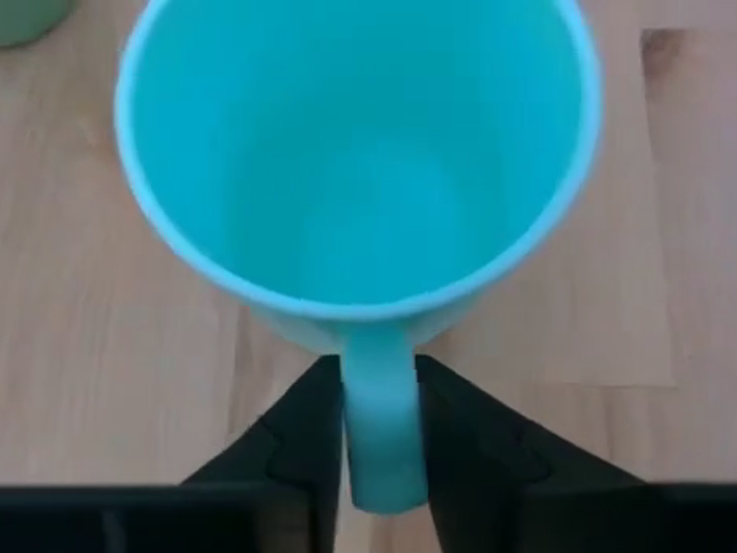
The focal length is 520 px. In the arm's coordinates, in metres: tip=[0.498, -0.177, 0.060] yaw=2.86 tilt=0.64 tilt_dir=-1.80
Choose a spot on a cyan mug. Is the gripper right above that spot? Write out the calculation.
Cyan mug: pixel (360, 134)
Spot straight below the gripper: (377, 381)
Offset right in the image ≈ -0.002 m
Offset up in the image ≈ 0.071 m
Image right, in the arm's axes = (cos(yaw), sin(yaw)) = (cos(2.86), sin(2.86)) = (-0.961, 0.278)
Image up, in the arm's axes = (-sin(yaw), cos(yaw)) = (-0.278, -0.961)
Move = offset right × image right + offset up × image up = -0.002 × (-0.961, 0.278) + 0.071 × (-0.278, -0.961) = (-0.018, -0.069) m
Goal = tip + move = (0.498, -0.177) + (-0.018, -0.069) = (0.480, -0.246) m
Length of the move = √((-0.018)² + (-0.069)²) = 0.071 m
Lined up (within 0.02 m)? 0.071 ≥ 0.02, so no
